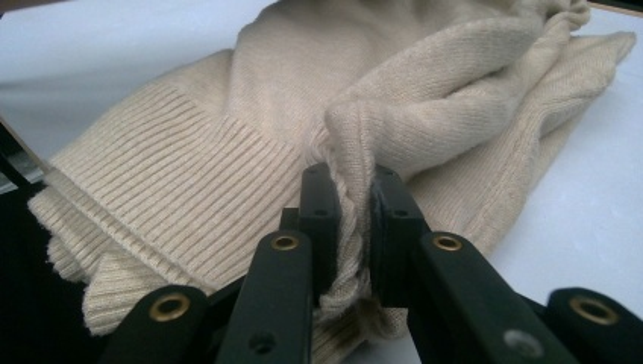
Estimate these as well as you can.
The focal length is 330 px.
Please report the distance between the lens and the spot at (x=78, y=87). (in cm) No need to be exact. 24 cm
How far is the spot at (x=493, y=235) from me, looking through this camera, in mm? 146 mm
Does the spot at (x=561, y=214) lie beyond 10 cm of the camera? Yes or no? Yes
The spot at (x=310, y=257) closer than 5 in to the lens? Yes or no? Yes
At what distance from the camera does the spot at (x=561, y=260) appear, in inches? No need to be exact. 6 in
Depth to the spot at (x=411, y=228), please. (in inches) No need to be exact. 3 in
